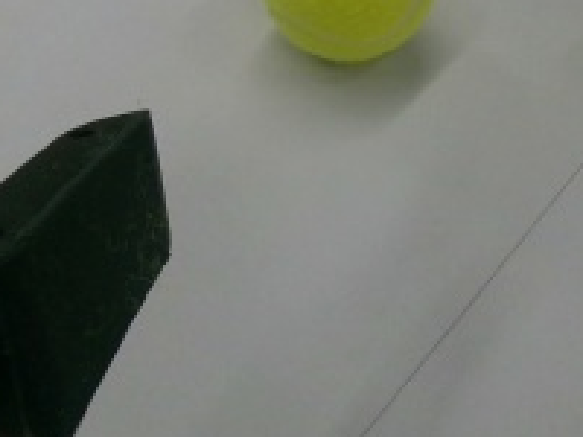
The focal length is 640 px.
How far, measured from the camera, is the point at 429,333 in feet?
0.610

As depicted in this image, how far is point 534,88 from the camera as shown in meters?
0.236

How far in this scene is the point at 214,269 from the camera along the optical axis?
205 millimetres

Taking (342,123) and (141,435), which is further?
(342,123)

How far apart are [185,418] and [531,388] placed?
0.097 metres

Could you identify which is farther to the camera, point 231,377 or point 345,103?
point 345,103

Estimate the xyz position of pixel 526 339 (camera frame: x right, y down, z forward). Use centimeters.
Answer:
(7.0, 3.6, 18.2)

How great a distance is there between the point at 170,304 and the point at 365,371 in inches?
2.45

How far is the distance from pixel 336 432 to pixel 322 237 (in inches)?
2.44

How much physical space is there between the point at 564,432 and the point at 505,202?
0.253ft

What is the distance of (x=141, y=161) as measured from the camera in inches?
3.73

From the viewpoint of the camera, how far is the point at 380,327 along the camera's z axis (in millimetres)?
188

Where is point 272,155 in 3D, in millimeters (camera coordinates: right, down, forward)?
(-6, -22, 227)

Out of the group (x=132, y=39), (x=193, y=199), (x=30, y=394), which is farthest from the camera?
(x=132, y=39)

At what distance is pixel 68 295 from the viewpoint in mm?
78

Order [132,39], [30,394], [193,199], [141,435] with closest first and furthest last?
[30,394] < [141,435] < [193,199] < [132,39]

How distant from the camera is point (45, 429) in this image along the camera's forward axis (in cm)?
7.7

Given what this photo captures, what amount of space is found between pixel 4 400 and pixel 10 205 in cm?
2.2

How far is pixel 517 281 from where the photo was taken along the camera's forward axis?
192mm

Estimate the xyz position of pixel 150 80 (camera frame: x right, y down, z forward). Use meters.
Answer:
(-0.053, -0.053, 0.252)

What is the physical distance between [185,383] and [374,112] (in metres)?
0.116

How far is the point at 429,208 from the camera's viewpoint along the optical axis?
0.210 meters

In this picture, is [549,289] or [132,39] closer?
[549,289]
